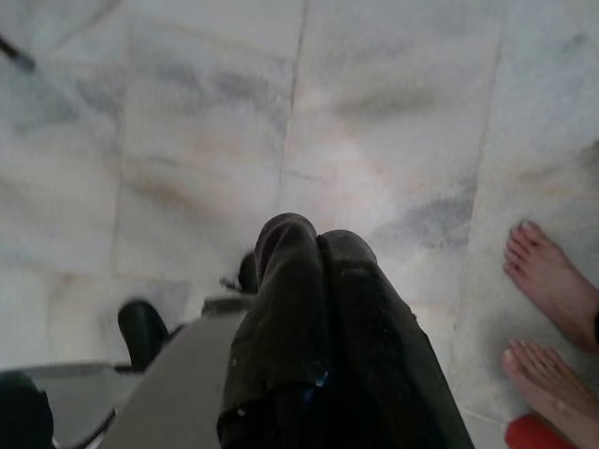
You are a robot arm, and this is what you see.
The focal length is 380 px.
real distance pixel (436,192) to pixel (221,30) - 448 mm
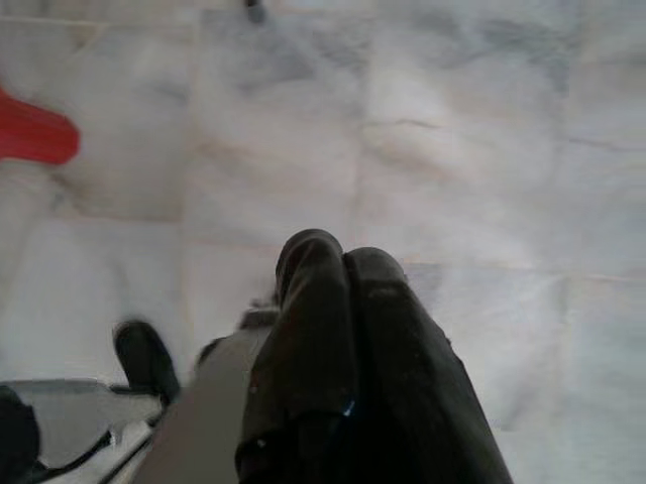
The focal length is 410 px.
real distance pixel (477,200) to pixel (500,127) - 111 mm
